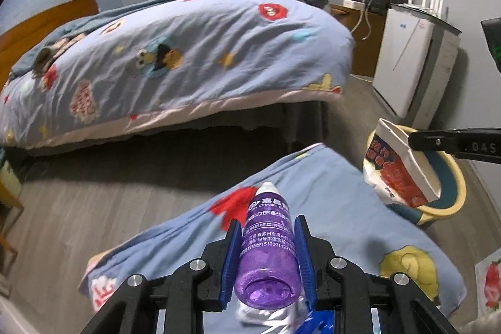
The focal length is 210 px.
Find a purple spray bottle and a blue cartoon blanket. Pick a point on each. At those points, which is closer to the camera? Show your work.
Purple spray bottle: pixel (268, 282), depth ≈ 8.2 cm
Blue cartoon blanket: pixel (319, 184), depth ≈ 35.9 cm
Compare the depths: 8.2 < 35.9
Closer: purple spray bottle
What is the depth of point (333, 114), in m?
0.94
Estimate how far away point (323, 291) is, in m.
0.07
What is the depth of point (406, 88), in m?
0.80
